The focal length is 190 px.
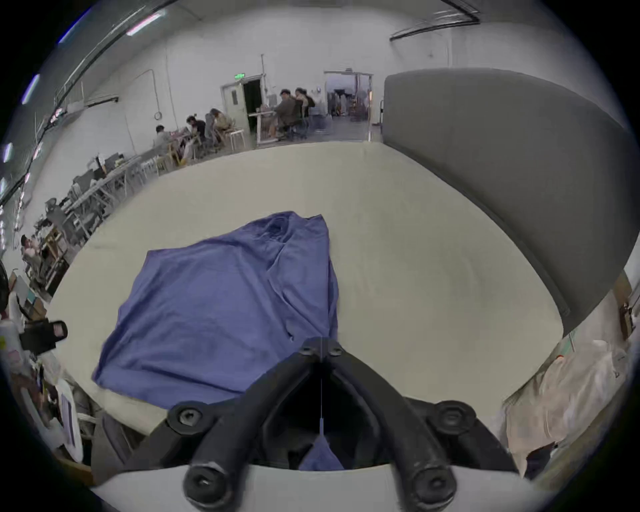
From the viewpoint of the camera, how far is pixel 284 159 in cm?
88.1

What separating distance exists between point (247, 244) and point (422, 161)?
0.89 meters

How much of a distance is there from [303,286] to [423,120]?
940 mm

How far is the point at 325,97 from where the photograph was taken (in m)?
4.97

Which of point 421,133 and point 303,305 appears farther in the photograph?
point 421,133

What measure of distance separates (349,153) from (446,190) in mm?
550

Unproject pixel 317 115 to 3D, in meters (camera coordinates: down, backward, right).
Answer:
(-4.227, -4.673, -0.061)

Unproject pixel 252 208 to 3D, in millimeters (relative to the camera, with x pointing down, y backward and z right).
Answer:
(-136, -512, -195)

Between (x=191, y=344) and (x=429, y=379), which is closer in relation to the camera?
(x=429, y=379)

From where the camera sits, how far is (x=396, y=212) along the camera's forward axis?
1.518ft

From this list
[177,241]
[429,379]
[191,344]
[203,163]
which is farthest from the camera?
[203,163]

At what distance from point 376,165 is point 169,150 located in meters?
5.11

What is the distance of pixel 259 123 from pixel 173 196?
380.2 cm

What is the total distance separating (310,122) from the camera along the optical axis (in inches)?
183.92

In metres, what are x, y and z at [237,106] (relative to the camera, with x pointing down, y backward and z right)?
(-5.086, -4.735, -2.806)

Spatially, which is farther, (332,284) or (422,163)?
(422,163)

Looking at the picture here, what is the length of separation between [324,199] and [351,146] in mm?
774

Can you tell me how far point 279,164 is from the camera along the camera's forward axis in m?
0.81

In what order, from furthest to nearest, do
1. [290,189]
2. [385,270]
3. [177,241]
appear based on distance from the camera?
[290,189], [177,241], [385,270]

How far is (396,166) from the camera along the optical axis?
74.6 cm

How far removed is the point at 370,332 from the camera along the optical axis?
24.6 cm

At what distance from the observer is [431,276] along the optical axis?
1.012 ft

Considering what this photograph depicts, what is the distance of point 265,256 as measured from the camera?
0.33m
